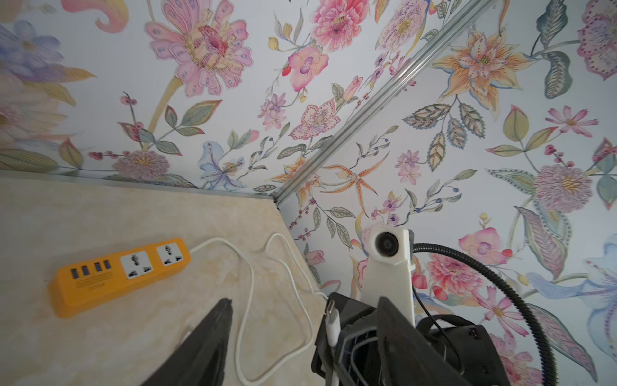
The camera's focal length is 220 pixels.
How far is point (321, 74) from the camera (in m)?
0.503
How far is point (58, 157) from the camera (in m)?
0.335
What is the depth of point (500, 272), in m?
0.523
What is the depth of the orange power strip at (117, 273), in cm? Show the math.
Real size: about 5.5 cm
Edges: (110, 255), (126, 293)
Apparent size = sqrt((126 - 110)^2 + (293 - 255)^2) = 41 px
Distance from the camera = focal length * real size / apparent size = 220 * 5.5 / 41 = 29.5 cm
